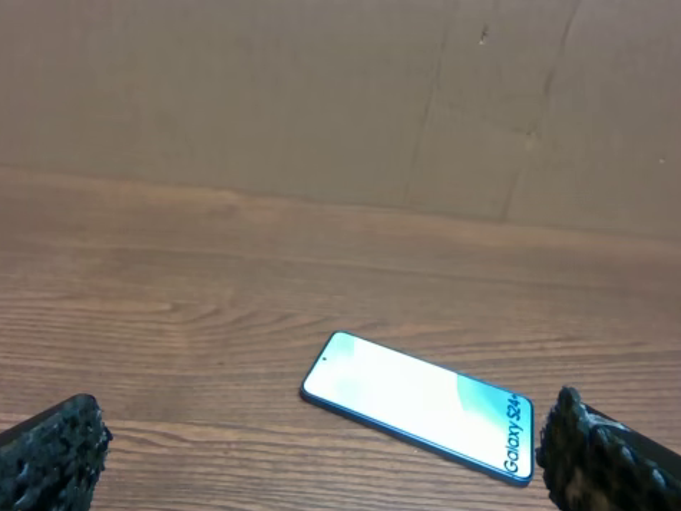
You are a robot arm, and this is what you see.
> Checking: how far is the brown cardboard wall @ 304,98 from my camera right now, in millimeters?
~567 mm
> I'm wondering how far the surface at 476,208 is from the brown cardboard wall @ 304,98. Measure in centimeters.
~28.2 cm
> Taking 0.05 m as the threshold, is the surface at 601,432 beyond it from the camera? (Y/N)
Y
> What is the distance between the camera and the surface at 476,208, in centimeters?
~65.8 cm
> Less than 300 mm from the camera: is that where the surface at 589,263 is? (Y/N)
N
